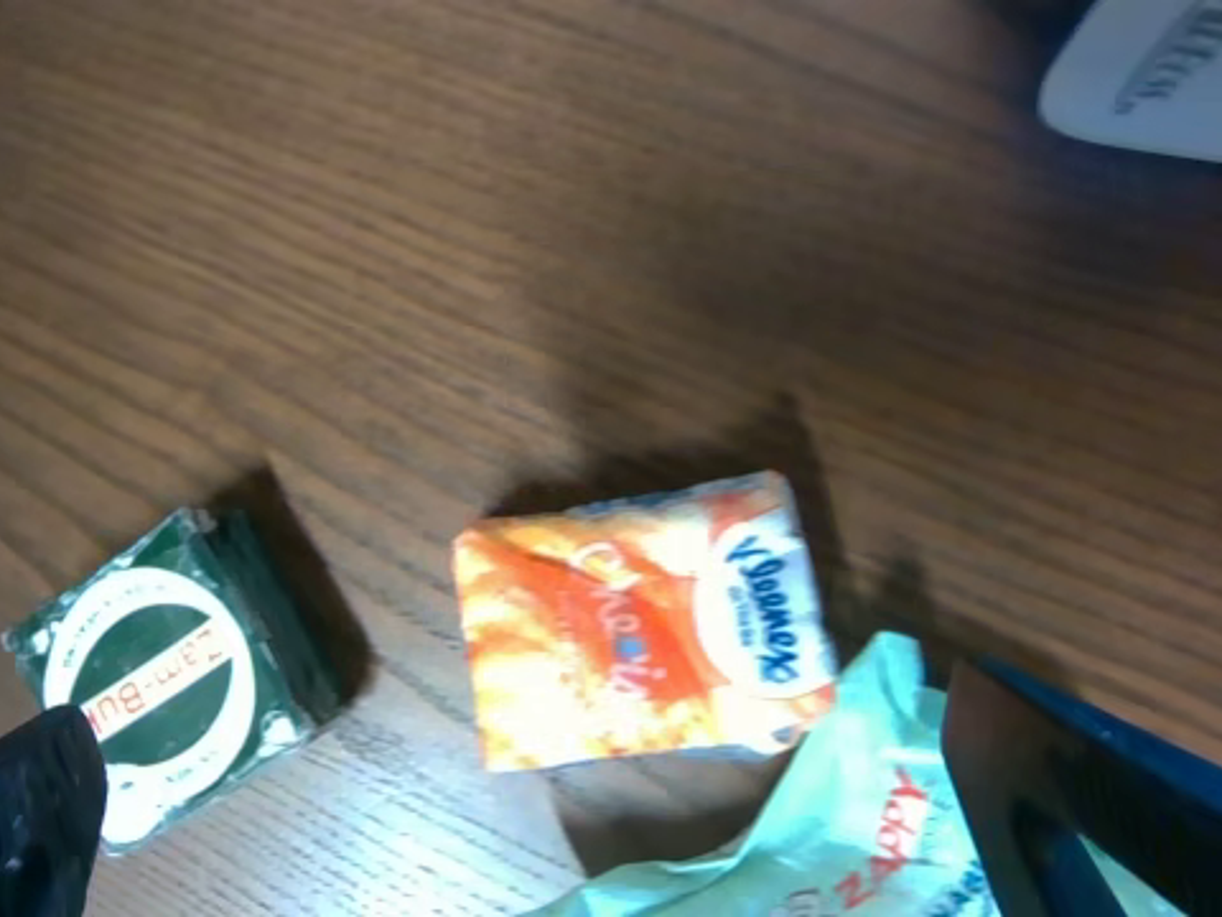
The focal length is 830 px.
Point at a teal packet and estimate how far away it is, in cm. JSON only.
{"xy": [174, 648], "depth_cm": 19.5}
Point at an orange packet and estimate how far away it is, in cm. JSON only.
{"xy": [647, 645], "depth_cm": 16.6}
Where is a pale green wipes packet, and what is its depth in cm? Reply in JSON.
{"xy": [856, 844], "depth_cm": 16.1}
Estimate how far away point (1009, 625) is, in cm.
17.9
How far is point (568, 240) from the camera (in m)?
0.205
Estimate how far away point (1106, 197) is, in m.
0.180
